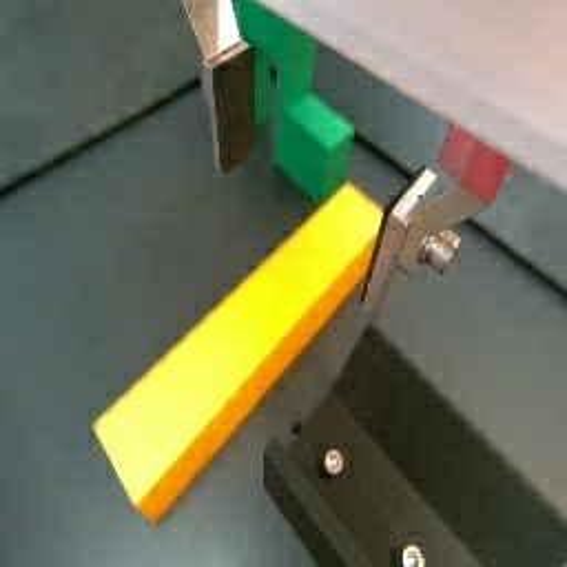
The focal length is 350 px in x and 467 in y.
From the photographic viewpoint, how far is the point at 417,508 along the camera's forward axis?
0.602ft

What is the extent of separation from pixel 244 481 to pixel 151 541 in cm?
5.2

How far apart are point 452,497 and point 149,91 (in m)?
0.356

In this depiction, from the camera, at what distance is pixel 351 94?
347 mm

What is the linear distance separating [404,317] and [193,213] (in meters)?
0.176

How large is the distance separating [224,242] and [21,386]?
5.93 inches

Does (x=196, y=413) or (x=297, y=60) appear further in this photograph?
(x=297, y=60)

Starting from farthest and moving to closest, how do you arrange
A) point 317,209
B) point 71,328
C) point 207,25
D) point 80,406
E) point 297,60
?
point 317,209 > point 297,60 > point 71,328 > point 80,406 > point 207,25

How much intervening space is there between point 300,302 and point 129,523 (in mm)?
128

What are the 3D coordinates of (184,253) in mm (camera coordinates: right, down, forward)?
(-70, -19, 266)

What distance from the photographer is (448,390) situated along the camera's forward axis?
0.733 feet

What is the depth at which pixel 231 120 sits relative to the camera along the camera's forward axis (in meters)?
0.141

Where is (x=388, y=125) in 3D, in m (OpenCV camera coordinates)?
(0.106, -0.114, 0.326)

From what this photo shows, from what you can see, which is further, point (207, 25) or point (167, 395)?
point (167, 395)

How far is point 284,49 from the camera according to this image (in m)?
0.258

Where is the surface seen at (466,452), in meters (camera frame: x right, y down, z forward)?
(0.096, 0.064, 0.175)

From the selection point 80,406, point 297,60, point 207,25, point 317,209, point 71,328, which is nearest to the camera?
point 207,25

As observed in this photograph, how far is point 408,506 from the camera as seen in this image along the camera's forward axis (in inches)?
7.25

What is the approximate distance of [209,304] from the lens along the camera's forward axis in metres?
0.246

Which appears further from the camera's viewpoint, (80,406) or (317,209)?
(317,209)

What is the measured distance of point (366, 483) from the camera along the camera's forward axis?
0.188 meters

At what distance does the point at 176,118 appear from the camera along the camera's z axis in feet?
1.137

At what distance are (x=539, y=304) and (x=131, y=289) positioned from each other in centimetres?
30.3
